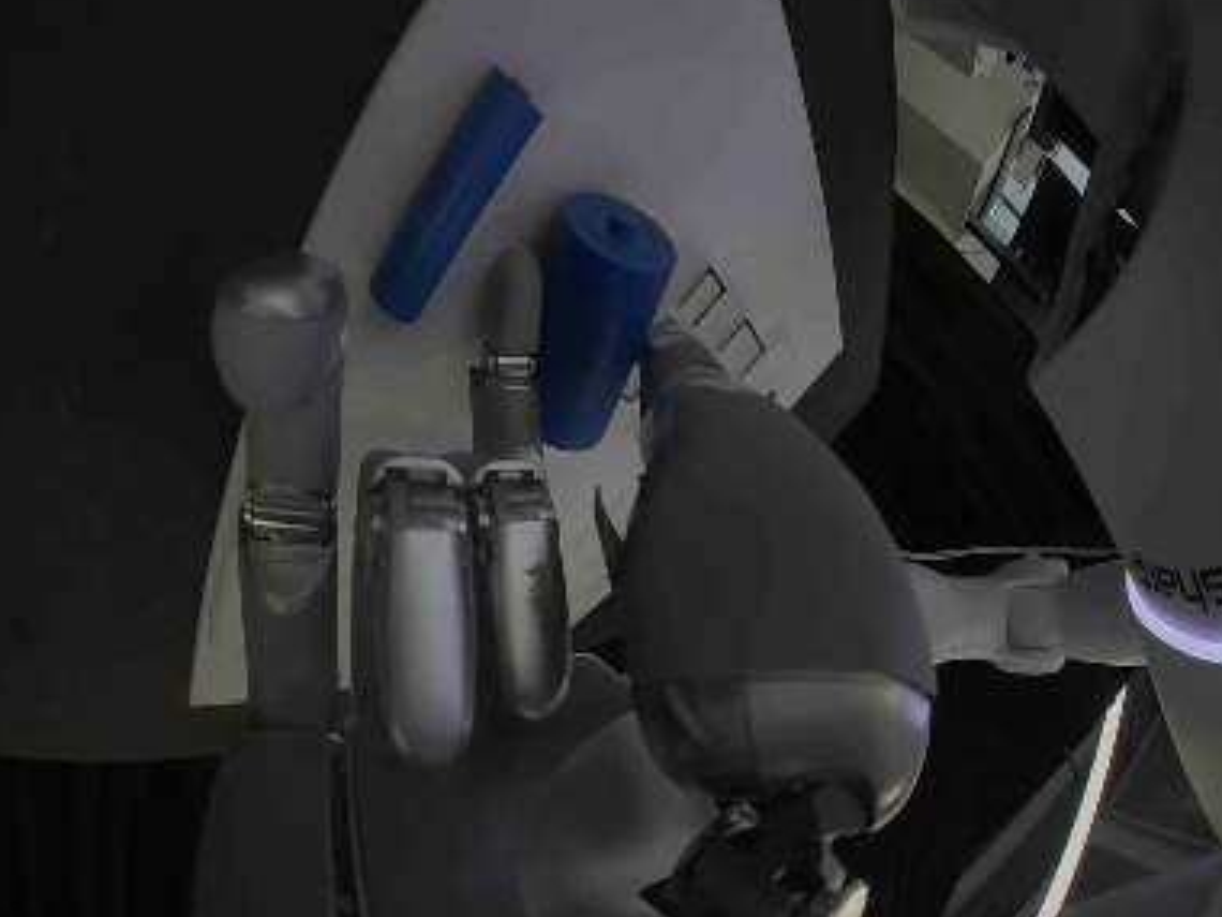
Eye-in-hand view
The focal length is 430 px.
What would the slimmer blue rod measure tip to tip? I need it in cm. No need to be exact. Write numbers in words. Five centimetres.
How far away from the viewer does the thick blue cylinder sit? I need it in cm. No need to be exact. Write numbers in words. Eleven centimetres.
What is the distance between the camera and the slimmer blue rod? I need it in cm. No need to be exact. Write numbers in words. Nine centimetres.
